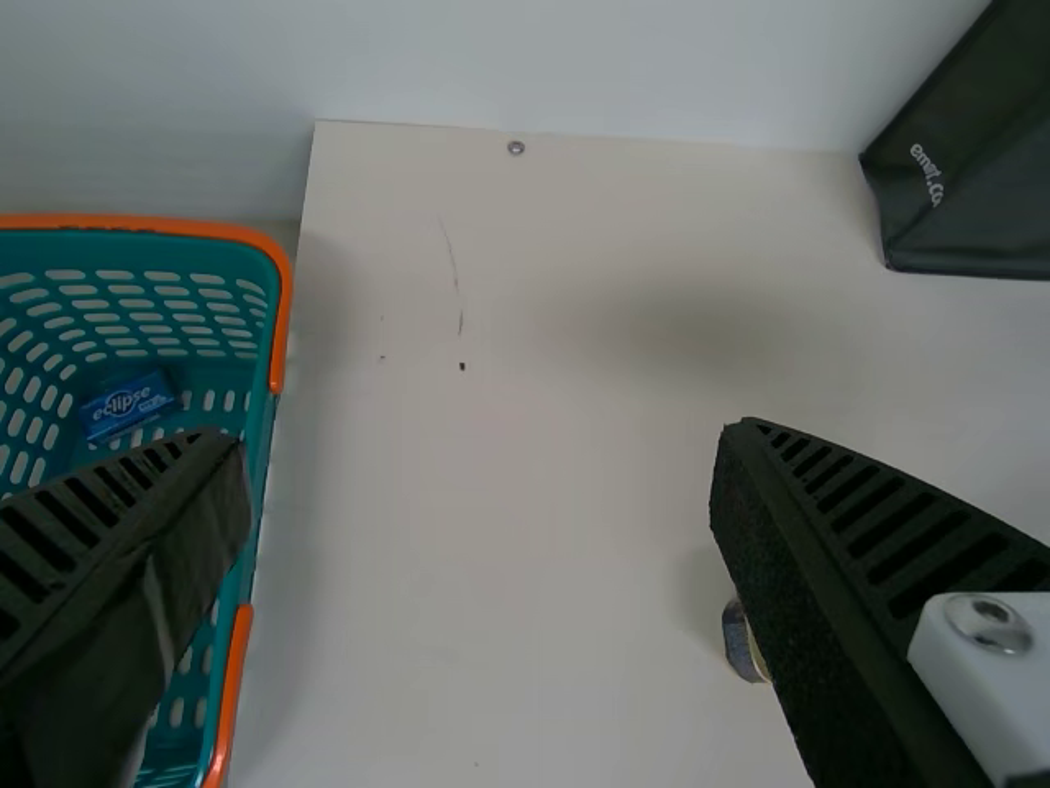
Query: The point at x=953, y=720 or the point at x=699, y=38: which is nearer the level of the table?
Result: the point at x=699, y=38
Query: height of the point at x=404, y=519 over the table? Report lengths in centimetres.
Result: 0.0 cm
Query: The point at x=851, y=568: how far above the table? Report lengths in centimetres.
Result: 35.6 cm
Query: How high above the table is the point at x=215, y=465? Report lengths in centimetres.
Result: 32.7 cm
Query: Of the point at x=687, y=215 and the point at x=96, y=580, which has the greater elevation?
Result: the point at x=96, y=580
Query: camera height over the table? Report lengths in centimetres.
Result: 43.1 cm
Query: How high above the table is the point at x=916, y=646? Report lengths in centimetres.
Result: 36.5 cm
